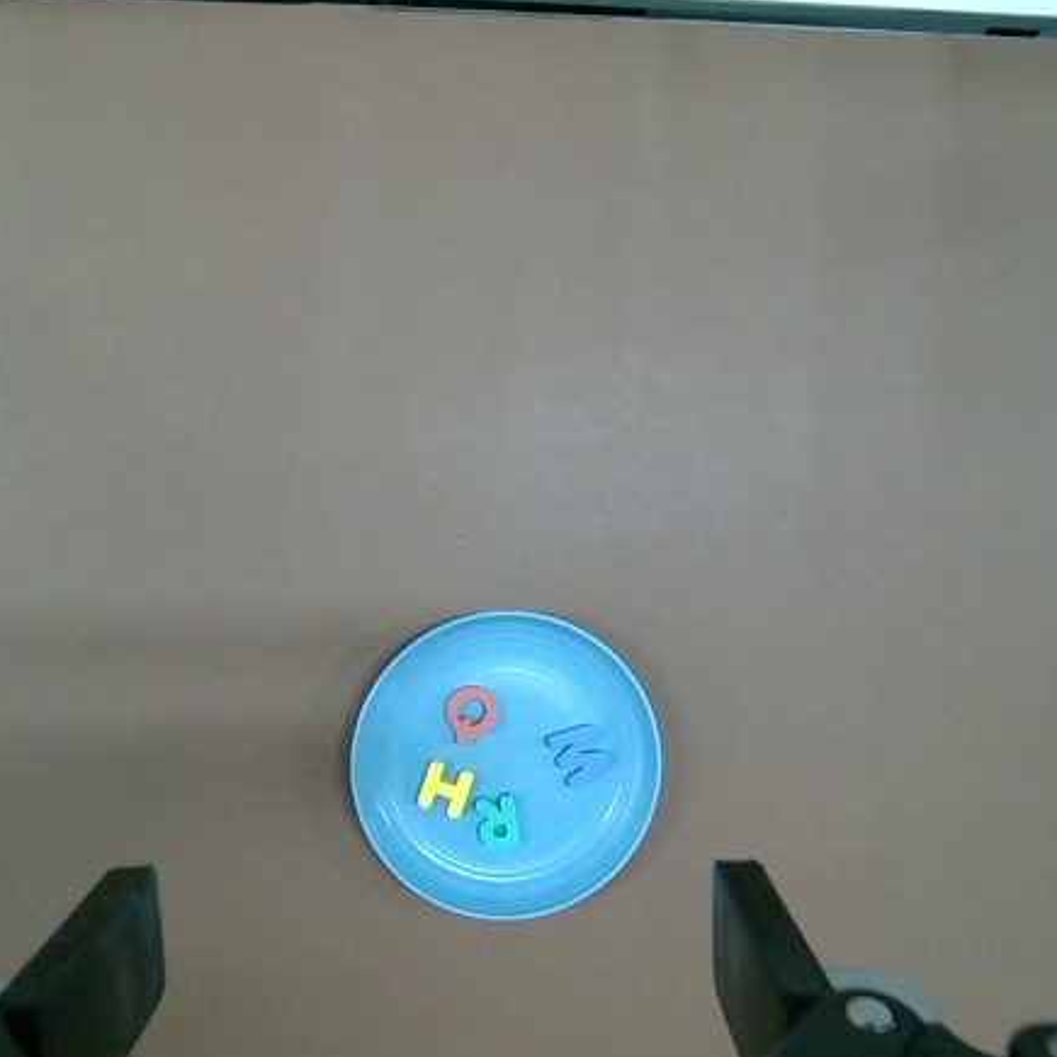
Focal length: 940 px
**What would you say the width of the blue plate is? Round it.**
20 centimetres

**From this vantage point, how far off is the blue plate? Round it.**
61 centimetres

